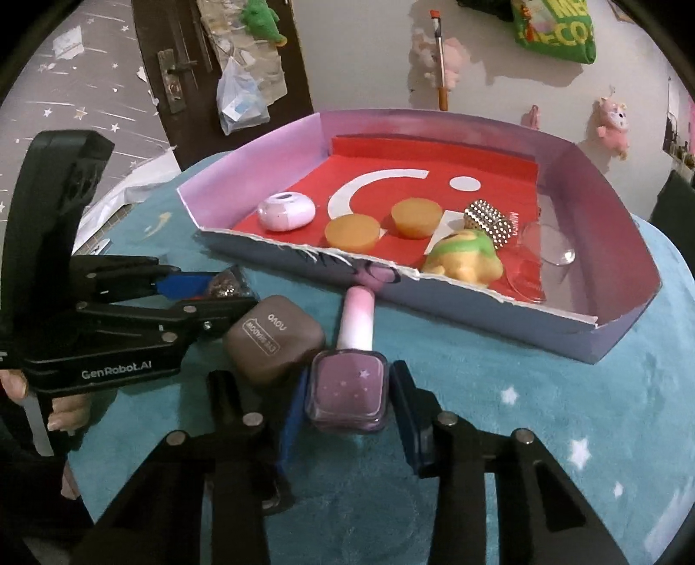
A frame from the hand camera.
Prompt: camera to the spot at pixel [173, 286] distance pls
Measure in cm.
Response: roughly 14.9 centimeters

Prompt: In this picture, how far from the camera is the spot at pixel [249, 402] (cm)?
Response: roughly 12.5 centimeters

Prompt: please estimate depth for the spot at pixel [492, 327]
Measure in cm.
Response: roughly 12.2 centimeters

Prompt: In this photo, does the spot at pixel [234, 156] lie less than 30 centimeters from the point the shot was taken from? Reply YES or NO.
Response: YES

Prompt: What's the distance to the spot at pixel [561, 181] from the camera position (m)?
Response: roughly 0.196 meters

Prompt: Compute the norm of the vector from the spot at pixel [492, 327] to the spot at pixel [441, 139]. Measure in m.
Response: roughly 0.232 meters

